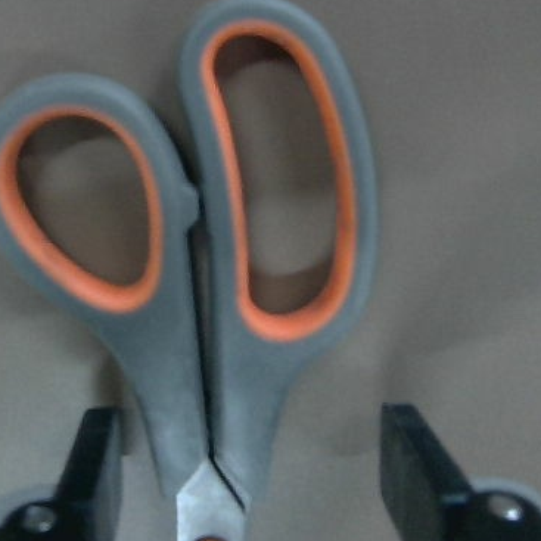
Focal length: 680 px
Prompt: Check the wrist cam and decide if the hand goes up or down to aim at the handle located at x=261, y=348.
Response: up

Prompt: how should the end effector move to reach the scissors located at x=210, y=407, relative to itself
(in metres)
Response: left 0.009; up 0.013; back 0.012

